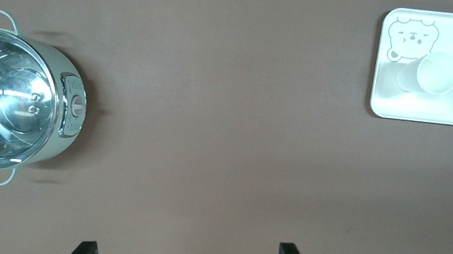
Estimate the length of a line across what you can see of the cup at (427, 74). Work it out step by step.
True size ≈ 6.8 cm
Edge pixels: (427, 55), (427, 92)
Size in the image = 92 − 55 = 37 px
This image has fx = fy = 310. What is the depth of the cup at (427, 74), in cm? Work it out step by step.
Depth = focal length × true size / size in the image = 310 × 6.8 / 37 = 57.0 cm
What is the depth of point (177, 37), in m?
0.64
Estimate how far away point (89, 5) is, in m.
0.64
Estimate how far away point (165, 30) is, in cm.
63.9
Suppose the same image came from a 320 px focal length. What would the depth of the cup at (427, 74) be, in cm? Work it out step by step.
Depth = focal length × true size / size in the image = 320 × 6.8 / 37 = 58.8 cm
